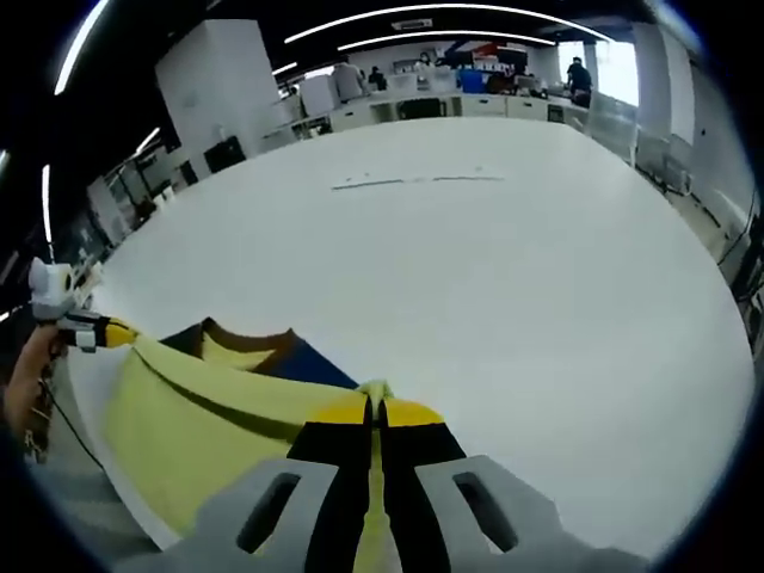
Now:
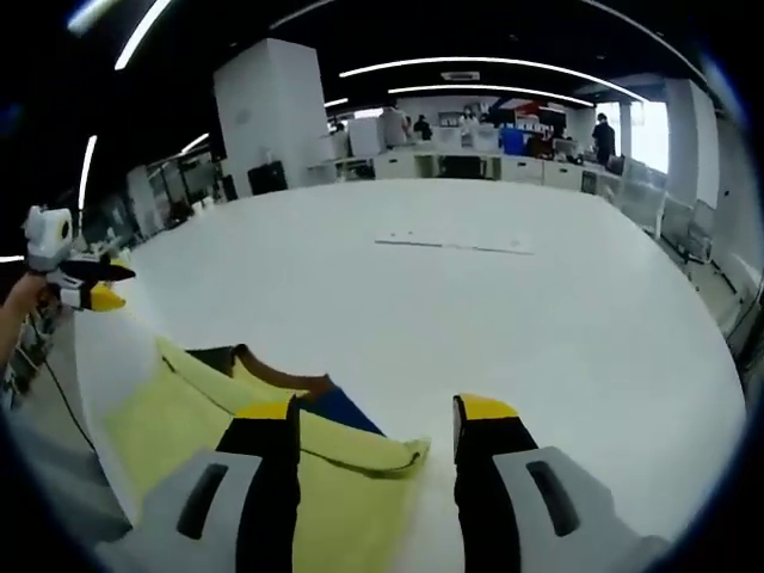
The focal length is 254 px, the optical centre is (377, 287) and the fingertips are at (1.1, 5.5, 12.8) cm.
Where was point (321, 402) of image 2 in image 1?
[285, 360]
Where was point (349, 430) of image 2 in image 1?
[308, 387]
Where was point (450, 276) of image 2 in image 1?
[413, 208]
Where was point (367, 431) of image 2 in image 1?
[328, 385]
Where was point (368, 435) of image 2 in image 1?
[328, 388]
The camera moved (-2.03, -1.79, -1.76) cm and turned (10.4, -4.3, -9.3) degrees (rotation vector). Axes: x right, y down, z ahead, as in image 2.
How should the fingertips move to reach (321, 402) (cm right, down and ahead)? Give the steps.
In image 1: (285, 360)
Lens distortion: too large to triangulate
Depth by eye ≈ 19.9 cm
Right of the camera ≈ -4.8 cm
Down from the camera ≈ 10.0 cm
From the fingertips = (right, down, depth) - fingertips = (-4.8, 10.0, 19.9) - (1.1, 5.5, 12.8) = (-5.9, 4.5, 7.1) cm
Is that point where the fingertips would close? no
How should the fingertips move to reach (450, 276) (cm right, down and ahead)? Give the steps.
In image 1: (413, 208)
Lens distortion: too large to triangulate
Depth by eye ≈ 34.2 cm
Right of the camera ≈ 10.1 cm
Down from the camera ≈ -1.5 cm
From the fingertips = (right, down, depth) - fingertips = (10.1, -1.5, 34.2) - (1.1, 5.5, 12.8) = (9.0, -7.0, 21.4) cm
Is that point where the fingertips would close? no
